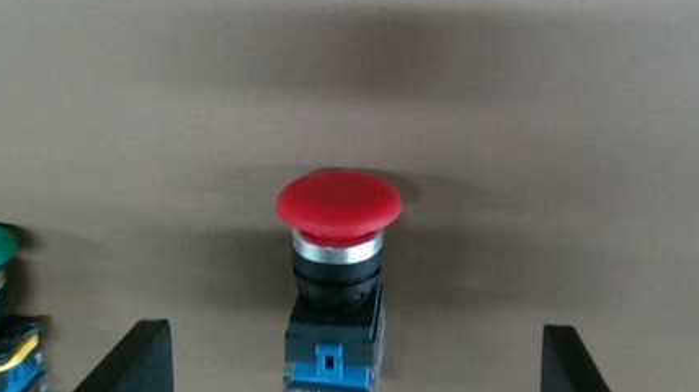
Query: Edge to edge, how wide is the red button? Measure in mm.
Result: 38 millimeters
